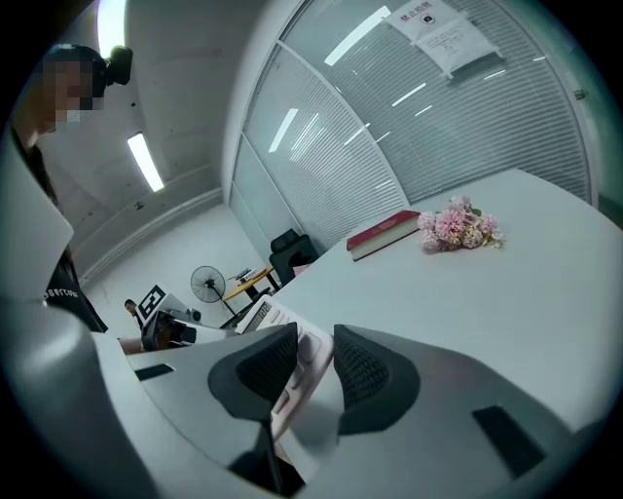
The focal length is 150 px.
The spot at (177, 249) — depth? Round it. 272 cm.
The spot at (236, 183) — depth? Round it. 238 cm.
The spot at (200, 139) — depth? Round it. 202 cm.
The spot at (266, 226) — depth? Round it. 240 cm.
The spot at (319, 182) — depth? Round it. 117 cm.
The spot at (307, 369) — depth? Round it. 9 cm.
